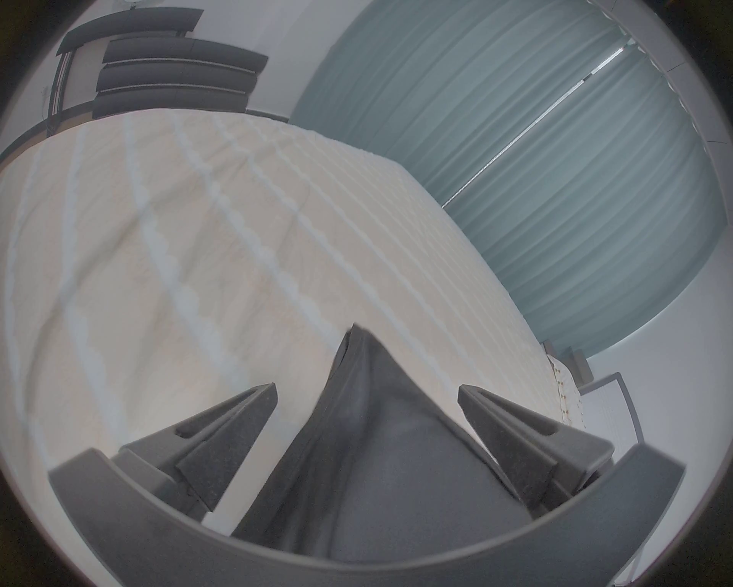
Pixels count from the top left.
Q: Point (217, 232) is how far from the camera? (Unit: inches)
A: I'd say 5.6 inches.
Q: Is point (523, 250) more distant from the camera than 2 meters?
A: Nope
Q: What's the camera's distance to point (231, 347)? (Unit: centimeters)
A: It's about 11.0 centimeters away.
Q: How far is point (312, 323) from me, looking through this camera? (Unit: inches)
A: Somewhere near 6.2 inches.
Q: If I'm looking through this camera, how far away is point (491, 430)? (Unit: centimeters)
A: The camera is 6.1 centimeters from point (491, 430).
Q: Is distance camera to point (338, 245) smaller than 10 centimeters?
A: Nope
